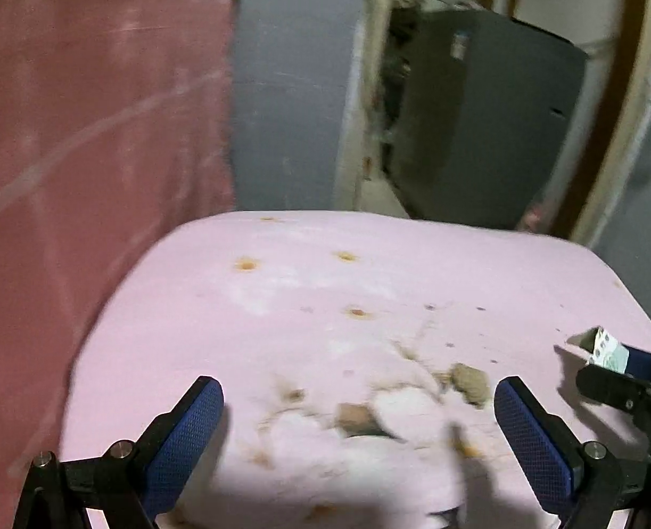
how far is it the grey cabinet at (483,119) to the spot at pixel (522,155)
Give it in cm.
22 centimetres
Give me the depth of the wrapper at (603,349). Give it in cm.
13 centimetres
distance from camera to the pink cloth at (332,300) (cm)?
19 centimetres
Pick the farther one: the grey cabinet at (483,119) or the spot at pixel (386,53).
The spot at pixel (386,53)
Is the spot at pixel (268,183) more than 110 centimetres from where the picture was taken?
No
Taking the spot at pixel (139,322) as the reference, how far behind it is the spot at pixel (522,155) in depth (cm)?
79 centimetres
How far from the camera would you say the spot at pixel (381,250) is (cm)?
24 centimetres
